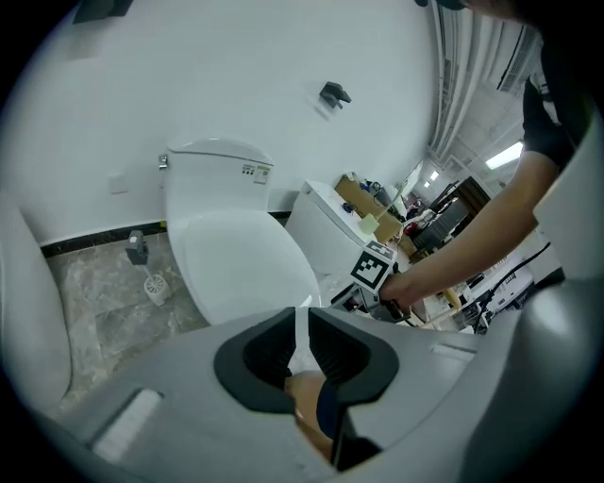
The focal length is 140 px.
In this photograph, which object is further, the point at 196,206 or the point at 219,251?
the point at 196,206

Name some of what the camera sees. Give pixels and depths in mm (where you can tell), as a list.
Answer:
- lid (236, 264): 358 mm
- toilet brush (156, 282)

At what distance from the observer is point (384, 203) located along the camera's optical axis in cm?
139.0

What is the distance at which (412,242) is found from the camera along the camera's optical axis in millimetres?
3326

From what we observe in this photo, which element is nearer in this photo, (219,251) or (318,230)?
(219,251)

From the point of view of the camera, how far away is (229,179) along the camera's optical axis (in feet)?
1.465

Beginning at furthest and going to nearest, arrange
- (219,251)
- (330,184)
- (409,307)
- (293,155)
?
(330,184) → (293,155) → (219,251) → (409,307)

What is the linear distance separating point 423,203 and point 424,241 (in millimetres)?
1977

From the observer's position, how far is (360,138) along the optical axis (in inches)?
45.18

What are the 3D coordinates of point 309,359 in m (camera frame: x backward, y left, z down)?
(-0.659, -0.043, 0.680)

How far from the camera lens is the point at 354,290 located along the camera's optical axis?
10.22 inches

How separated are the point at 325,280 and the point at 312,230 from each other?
1.414 feet

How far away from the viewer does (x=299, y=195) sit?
42.05 inches

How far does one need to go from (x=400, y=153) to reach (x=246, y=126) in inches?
104.71

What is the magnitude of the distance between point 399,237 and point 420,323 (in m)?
1.751

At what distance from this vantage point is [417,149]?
237.9 centimetres

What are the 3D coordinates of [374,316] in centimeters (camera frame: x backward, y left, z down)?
(-24.8, -14.6, 15.6)

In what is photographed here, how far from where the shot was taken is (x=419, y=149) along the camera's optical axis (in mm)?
2489
